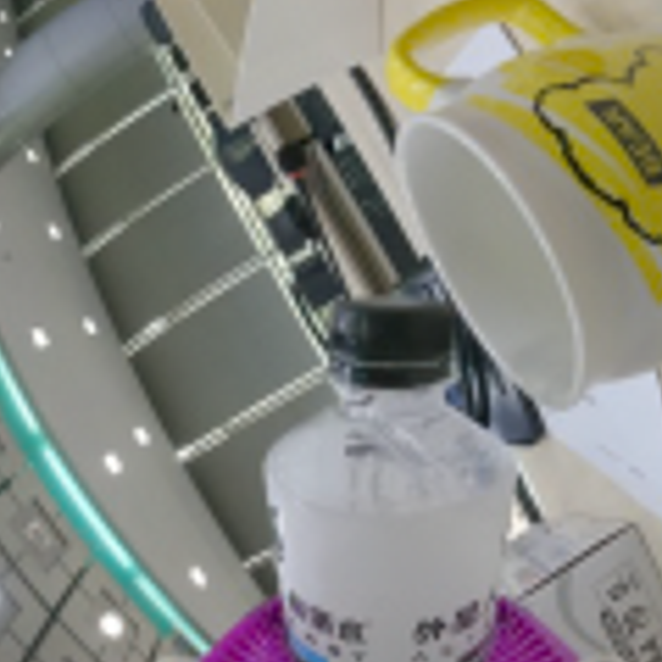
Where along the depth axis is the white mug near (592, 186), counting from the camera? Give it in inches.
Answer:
Roughly 3.2 in
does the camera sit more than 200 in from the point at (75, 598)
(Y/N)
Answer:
N
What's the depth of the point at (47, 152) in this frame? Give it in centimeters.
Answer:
Roughly 531.8 cm
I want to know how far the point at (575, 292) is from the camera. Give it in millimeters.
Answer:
Roughly 81 mm
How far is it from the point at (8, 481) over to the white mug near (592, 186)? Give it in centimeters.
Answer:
Roughly 327.4 cm
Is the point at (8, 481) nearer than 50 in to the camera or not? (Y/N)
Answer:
N
